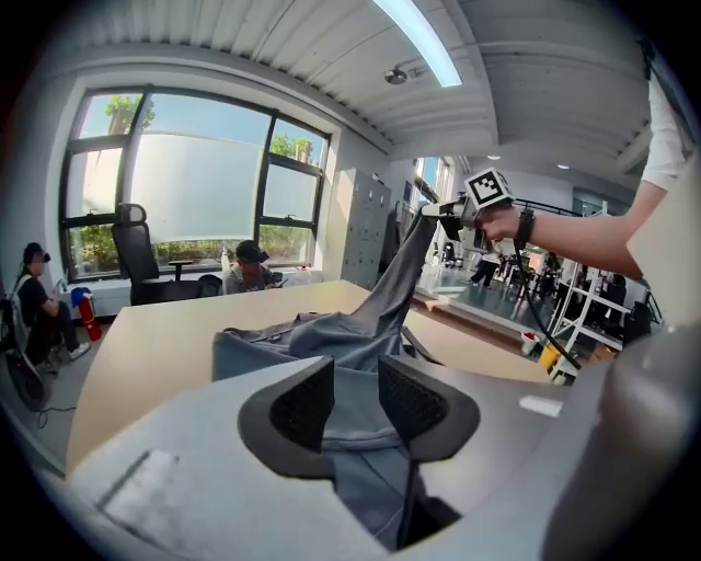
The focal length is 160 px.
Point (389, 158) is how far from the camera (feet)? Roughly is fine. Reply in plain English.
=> It's roughly 9 ft from the lens.
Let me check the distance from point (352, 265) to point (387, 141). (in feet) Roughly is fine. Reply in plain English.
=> Roughly 8 ft in a straight line.
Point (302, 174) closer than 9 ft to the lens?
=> yes
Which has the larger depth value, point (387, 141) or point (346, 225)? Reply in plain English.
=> Point (387, 141) is further.
